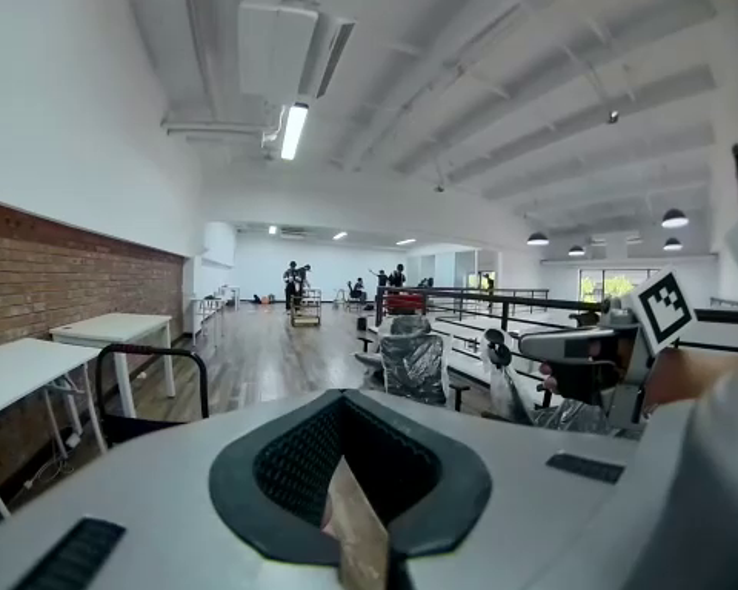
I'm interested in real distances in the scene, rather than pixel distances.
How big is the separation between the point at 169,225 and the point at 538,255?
7.980 metres

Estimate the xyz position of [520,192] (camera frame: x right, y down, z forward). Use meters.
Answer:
(3.448, -2.215, 4.564)

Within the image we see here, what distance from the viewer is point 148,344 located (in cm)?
198.4

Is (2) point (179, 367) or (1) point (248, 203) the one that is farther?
(1) point (248, 203)

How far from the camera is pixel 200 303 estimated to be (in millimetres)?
3355

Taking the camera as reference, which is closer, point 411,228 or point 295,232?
point 411,228

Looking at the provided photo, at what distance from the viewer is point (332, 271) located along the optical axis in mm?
5662

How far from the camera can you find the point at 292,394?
2.079m

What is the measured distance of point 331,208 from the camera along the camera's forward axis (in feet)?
13.459

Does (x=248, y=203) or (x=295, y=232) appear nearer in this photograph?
(x=248, y=203)

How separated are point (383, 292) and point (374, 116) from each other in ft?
10.467

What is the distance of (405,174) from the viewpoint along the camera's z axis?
4.491 m

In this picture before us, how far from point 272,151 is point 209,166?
154.4cm

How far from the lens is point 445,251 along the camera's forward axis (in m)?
5.601

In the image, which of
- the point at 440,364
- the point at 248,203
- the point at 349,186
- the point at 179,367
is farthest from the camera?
the point at 349,186

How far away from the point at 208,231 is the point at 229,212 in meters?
0.525

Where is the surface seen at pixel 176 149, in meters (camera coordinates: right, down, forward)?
(-2.332, -1.797, 1.959)

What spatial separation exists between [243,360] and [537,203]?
23.521 feet

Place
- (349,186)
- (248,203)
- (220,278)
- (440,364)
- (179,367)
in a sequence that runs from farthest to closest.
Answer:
(220,278), (349,186), (248,203), (179,367), (440,364)

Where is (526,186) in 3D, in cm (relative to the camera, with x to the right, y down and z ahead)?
(348.2, -227.3, 435.0)

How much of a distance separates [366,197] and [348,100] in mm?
2038

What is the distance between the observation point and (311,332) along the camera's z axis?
14.947 feet

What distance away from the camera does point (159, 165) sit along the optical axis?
5.412ft
